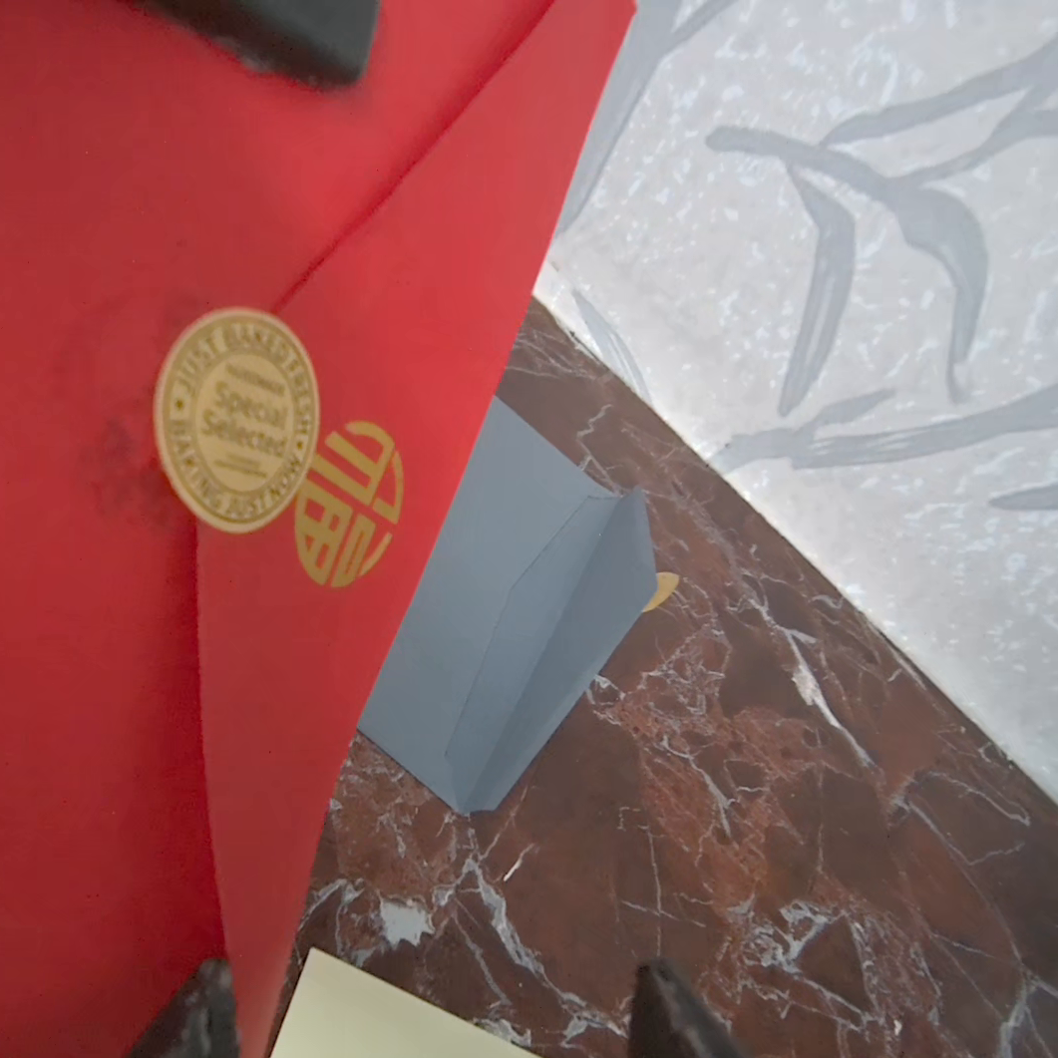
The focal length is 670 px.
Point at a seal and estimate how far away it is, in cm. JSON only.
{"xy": [235, 392], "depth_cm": 8.5}
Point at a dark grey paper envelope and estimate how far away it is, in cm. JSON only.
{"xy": [541, 570], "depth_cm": 35.5}
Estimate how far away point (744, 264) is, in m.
0.439
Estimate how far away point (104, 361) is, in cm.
7.5
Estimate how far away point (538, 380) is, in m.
0.436
